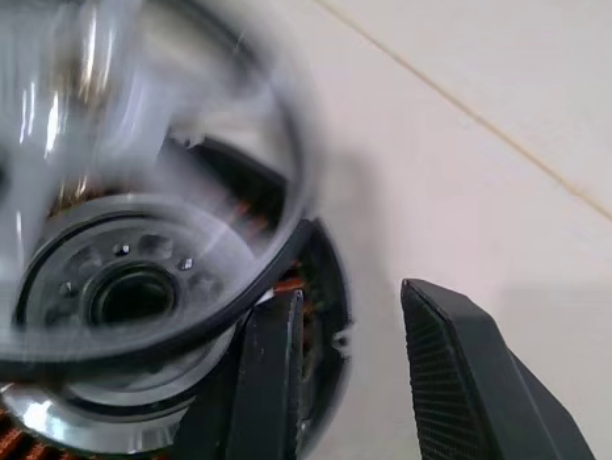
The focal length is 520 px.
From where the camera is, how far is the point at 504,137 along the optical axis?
0.687 ft

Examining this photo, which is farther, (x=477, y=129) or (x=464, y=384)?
(x=477, y=129)

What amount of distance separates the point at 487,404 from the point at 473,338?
0.011m

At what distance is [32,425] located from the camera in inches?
4.09

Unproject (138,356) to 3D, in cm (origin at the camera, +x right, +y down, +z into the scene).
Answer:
(-2.9, 2.2, 8.7)

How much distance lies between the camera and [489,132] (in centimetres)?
21.1

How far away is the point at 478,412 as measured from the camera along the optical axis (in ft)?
0.201

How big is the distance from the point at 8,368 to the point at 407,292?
0.226ft

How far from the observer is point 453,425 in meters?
0.068

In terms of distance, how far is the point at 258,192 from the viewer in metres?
0.121

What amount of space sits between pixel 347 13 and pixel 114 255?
0.177m

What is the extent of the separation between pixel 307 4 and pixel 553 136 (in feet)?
0.396

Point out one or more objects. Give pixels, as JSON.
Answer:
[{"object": "rotor", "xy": [87, 193]}]

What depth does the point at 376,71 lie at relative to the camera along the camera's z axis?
222mm

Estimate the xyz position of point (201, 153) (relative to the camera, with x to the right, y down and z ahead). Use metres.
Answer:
(-0.024, -0.018, 0.121)

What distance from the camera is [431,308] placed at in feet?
0.266

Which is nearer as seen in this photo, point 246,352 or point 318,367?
point 246,352

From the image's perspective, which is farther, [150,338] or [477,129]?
[477,129]
